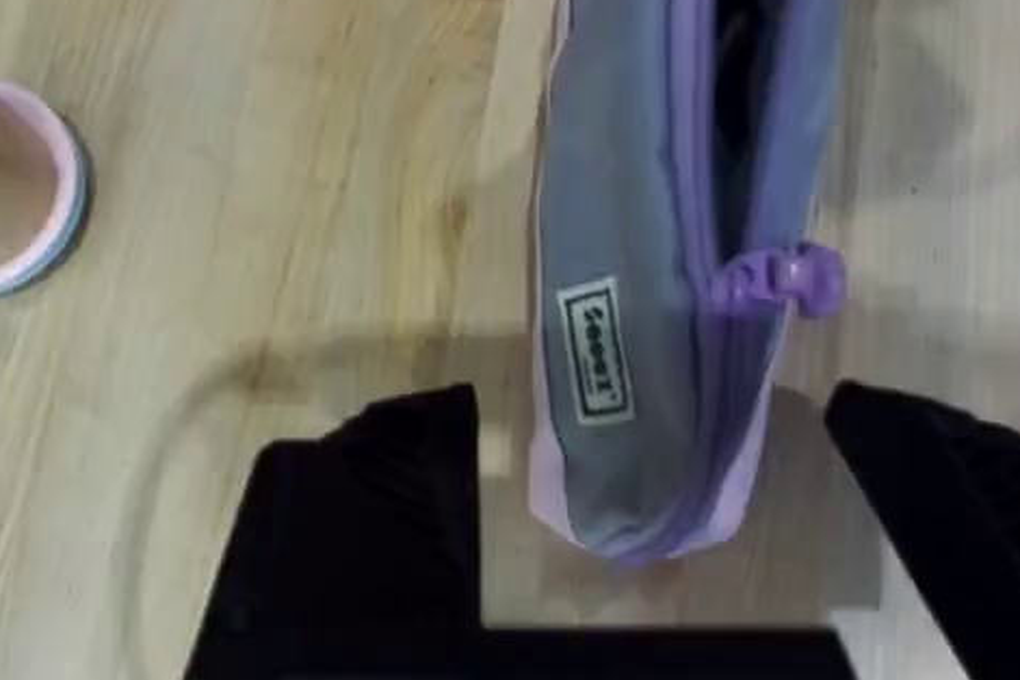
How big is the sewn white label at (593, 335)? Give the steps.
True span: about 3.9 cm
Edge pixels: (586, 285), (606, 422)
Span in pixels = sqrt((606 - 586)^2 + (422 - 285)^2) = 138 px
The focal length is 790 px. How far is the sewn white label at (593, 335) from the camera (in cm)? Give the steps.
Depth = focal length * true span / span in pixels = 790 * 3.9 / 138 = 22.3 cm
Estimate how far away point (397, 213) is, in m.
0.288
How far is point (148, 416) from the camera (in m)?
0.280
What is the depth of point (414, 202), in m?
0.289
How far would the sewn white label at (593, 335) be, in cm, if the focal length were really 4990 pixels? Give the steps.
Depth = focal length * true span / span in pixels = 4990 * 3.9 / 138 = 141.0 cm
